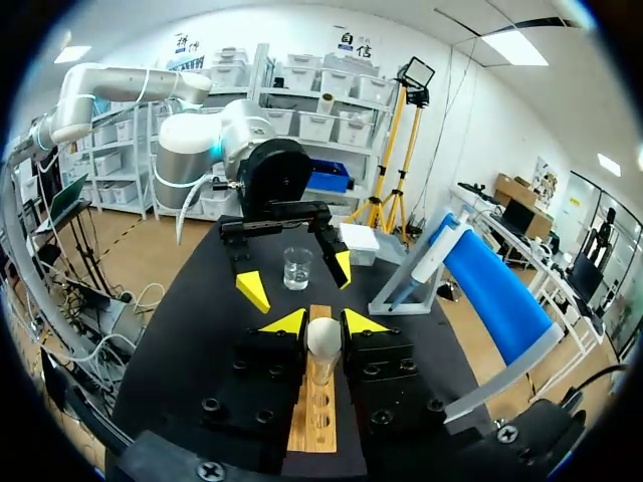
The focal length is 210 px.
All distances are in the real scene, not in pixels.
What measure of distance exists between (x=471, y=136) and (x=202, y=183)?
9.978 feet

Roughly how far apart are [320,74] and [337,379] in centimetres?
206.4

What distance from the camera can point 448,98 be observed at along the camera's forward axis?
1847mm

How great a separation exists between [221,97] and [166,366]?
2354 millimetres

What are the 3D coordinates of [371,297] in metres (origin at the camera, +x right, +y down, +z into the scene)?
(0.111, 0.153, 0.498)

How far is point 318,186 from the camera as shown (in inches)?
70.25

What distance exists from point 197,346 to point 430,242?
47.0 cm

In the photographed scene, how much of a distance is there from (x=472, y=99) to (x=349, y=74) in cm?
182.2

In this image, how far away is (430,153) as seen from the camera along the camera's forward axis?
7.216 ft

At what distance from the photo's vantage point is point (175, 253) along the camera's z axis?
1527mm

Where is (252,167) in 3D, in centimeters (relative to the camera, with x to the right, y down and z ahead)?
(-7.2, -6.7, 19.3)

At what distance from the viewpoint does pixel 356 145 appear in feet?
5.566

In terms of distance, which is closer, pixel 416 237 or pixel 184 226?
pixel 184 226

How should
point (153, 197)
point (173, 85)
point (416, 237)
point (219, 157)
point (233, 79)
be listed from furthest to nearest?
point (416, 237), point (153, 197), point (233, 79), point (173, 85), point (219, 157)

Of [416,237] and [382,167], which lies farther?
[416,237]

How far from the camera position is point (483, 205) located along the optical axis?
1.656 meters

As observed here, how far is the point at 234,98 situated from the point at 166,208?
2.067 meters

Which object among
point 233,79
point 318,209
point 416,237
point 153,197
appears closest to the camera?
point 318,209

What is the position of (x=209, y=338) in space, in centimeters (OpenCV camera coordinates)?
(-21.9, 19.5, 32.1)

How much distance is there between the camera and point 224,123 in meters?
0.287

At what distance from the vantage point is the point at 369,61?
1660 mm

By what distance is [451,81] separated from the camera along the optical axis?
5.651 ft

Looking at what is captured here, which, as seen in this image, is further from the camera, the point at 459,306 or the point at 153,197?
the point at 153,197
